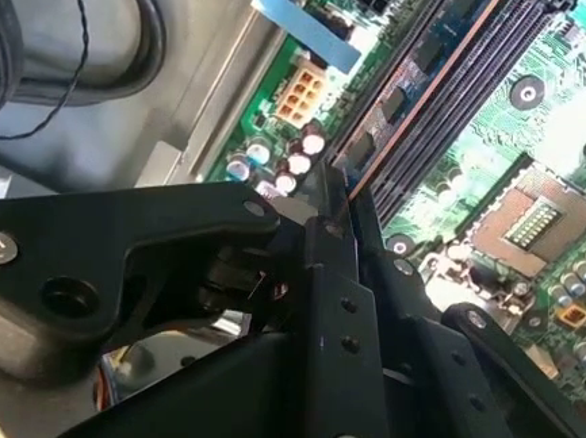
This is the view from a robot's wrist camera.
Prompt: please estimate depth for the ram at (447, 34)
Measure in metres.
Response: Around 0.162 metres.

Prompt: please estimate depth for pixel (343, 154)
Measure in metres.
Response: Around 0.175 metres.

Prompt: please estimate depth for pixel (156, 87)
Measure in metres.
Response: Around 0.199 metres.

